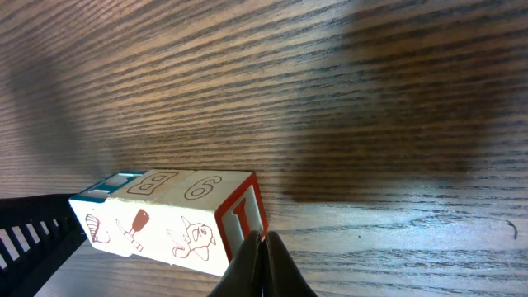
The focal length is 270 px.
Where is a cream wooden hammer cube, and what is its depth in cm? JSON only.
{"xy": [176, 217], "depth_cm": 9.8}
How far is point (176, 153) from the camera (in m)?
0.127
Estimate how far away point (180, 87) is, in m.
0.111
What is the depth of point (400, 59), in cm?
7.4
